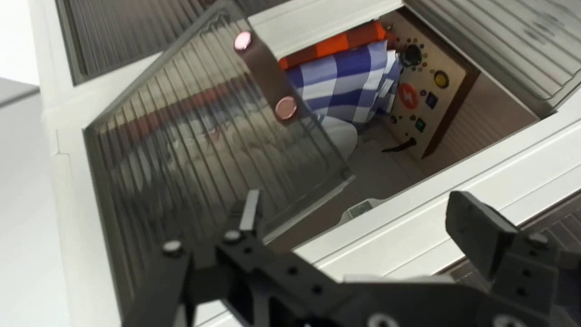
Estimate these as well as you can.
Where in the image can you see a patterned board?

(426, 86)

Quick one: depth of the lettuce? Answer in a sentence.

The camera can't see the lettuce from here.

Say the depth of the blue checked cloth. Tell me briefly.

43 cm, roughly.

